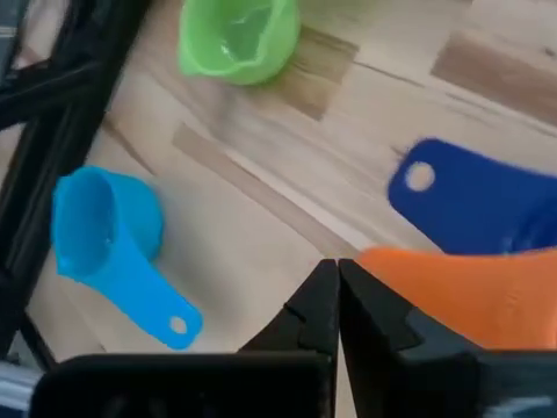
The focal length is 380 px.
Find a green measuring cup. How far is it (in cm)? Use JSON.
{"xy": [239, 36], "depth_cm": 22.6}
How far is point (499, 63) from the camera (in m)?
0.161
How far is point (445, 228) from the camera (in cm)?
16.7
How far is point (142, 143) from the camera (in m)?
0.275
